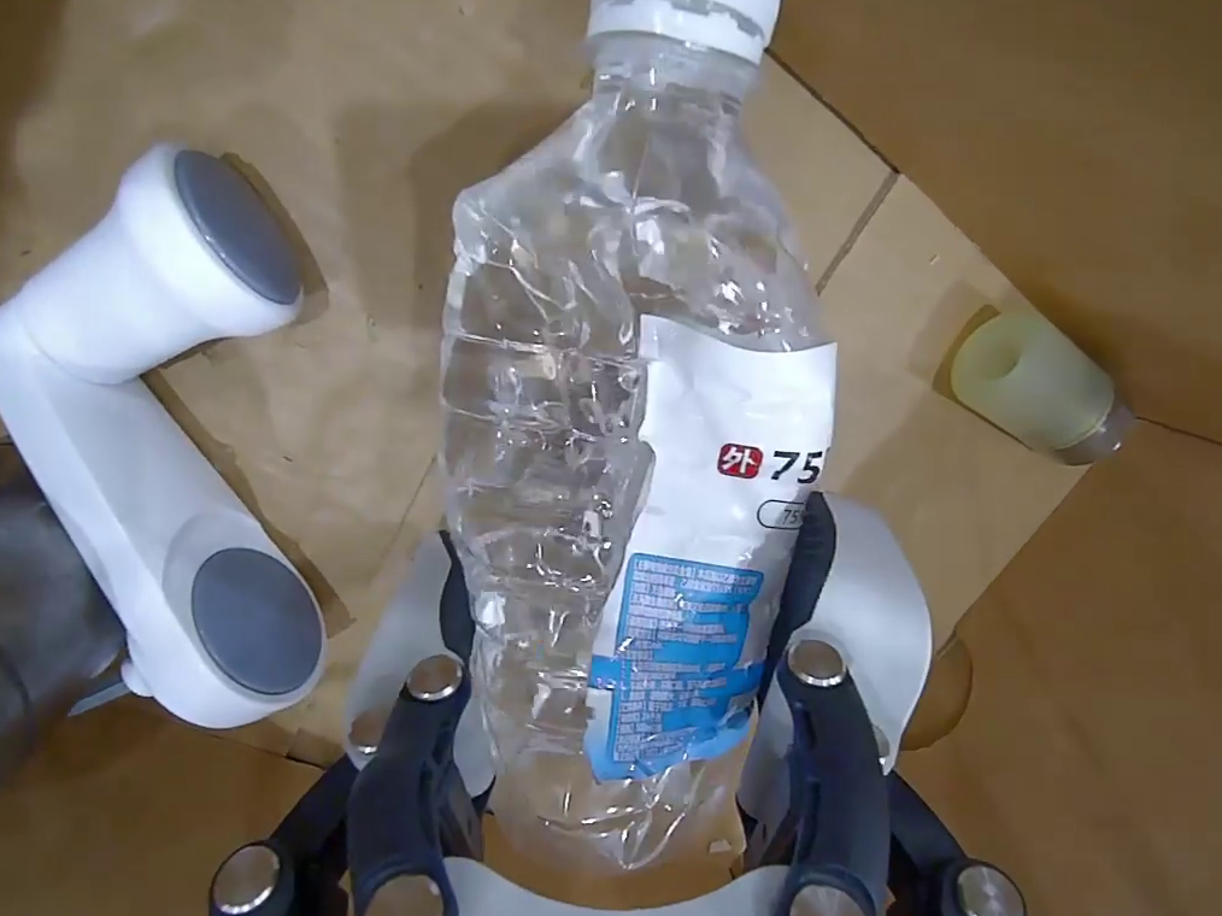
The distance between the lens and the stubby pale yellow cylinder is 14 cm.
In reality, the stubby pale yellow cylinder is 3 cm wide.
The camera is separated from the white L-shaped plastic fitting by 11 cm.
